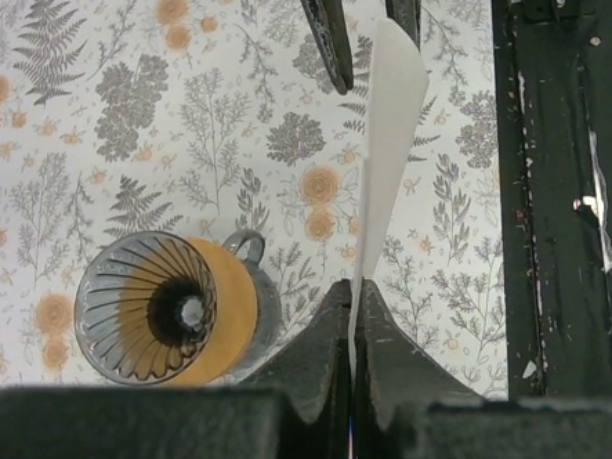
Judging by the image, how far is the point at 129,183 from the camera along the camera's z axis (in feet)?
2.00

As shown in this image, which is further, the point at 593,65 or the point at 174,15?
the point at 174,15

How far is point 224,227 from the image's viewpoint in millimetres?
570

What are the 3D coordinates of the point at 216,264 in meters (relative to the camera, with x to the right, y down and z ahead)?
(-0.066, 0.026, 0.415)

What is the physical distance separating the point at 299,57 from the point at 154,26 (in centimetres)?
18.5

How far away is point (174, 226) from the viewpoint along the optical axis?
1.921 ft

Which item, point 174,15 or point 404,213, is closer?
point 404,213

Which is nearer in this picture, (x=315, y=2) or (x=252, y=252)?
(x=315, y=2)

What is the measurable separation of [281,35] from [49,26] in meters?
0.30

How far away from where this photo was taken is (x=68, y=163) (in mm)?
637

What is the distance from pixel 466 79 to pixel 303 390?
51.5 centimetres

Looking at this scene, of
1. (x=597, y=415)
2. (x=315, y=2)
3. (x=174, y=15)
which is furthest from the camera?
(x=174, y=15)

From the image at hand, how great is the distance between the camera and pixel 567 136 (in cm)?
49.4

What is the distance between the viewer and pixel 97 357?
1.316 ft

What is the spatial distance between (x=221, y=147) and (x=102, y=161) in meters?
0.14

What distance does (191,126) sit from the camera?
60.6 centimetres

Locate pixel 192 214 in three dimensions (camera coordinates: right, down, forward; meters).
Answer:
(-0.118, -0.015, 0.583)

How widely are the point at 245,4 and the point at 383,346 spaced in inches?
23.53

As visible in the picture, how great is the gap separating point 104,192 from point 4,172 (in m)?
0.14

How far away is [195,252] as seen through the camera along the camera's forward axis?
398mm

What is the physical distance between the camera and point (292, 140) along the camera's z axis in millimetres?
571

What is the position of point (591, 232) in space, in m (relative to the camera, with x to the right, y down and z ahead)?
(0.261, 0.003, 0.470)

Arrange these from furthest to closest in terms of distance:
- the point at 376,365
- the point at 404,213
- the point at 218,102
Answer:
the point at 218,102
the point at 404,213
the point at 376,365
